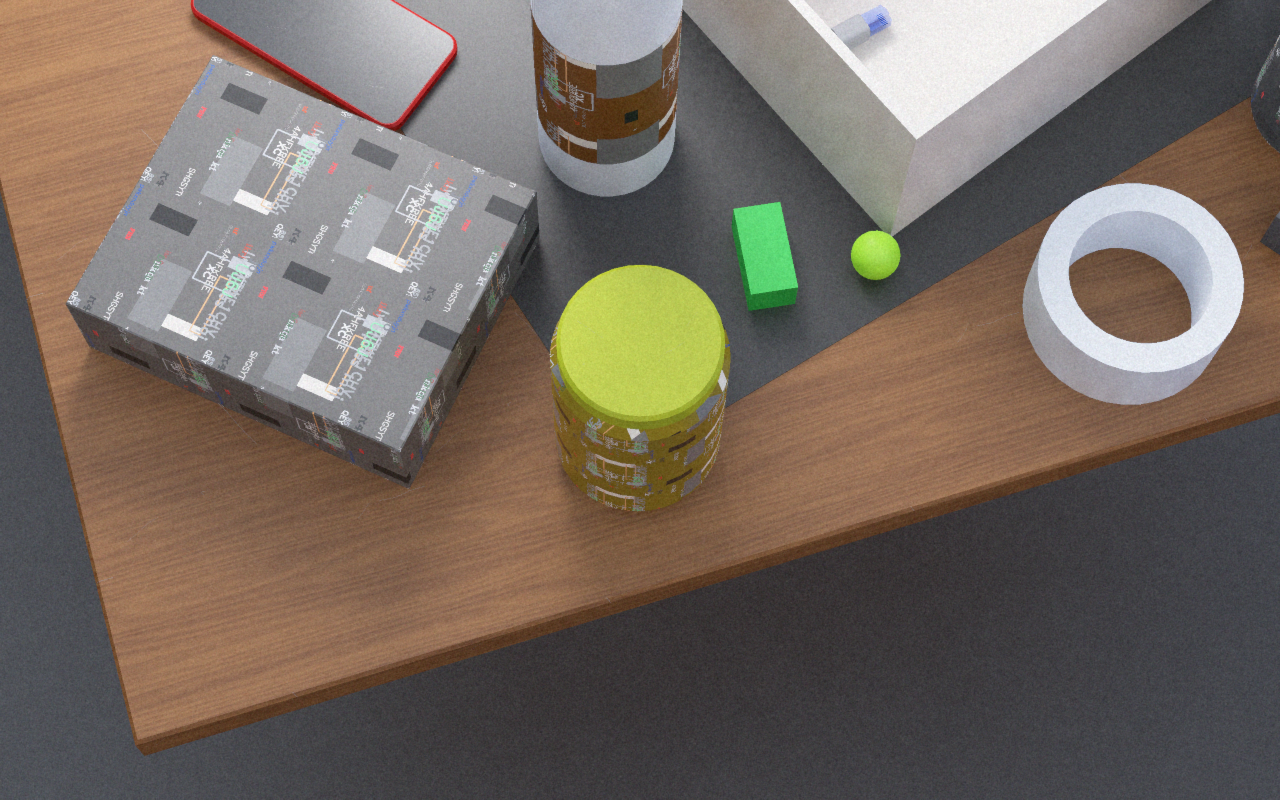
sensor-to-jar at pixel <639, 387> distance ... 1.1 m.
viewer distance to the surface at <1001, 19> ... 1.3 m.
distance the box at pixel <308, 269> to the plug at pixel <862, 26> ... 0.3 m.
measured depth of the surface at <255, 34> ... 1.3 m.
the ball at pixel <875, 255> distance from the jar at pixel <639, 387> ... 0.2 m.
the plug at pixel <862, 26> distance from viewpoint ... 1.3 m.
